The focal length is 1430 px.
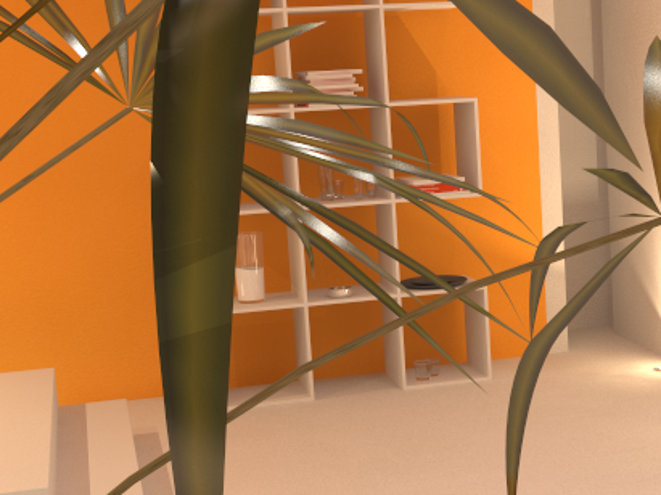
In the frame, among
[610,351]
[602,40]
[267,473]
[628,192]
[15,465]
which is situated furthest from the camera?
[602,40]

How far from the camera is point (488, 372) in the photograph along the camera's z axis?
6111mm

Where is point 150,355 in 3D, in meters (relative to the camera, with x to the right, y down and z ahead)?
(-0.76, 0.47, 6.26)

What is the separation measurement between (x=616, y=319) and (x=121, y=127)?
253 centimetres

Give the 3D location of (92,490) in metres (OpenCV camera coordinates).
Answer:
(-0.71, 0.73, 4.40)

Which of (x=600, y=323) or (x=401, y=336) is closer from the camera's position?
(x=401, y=336)

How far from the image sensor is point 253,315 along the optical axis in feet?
20.7

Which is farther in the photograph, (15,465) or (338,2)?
(338,2)

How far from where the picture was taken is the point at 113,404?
18.2 ft

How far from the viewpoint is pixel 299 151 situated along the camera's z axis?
173cm

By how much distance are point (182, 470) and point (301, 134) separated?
5.35 feet

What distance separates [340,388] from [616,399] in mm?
1242

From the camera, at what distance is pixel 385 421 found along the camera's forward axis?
218 inches

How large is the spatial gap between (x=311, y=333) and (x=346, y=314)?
0.18 metres

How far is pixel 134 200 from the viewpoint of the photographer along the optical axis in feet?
20.3

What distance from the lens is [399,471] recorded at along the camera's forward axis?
485 centimetres

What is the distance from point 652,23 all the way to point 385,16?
1.17 m

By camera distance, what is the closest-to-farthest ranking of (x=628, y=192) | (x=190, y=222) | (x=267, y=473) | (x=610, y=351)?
1. (x=190, y=222)
2. (x=628, y=192)
3. (x=267, y=473)
4. (x=610, y=351)

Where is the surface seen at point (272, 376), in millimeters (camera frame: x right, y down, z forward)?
(-251, 571, 6360)

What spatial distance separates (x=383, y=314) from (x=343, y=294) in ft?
1.26

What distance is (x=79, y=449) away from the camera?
4904mm

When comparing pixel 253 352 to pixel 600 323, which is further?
pixel 600 323

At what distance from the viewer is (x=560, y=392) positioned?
5.79 meters
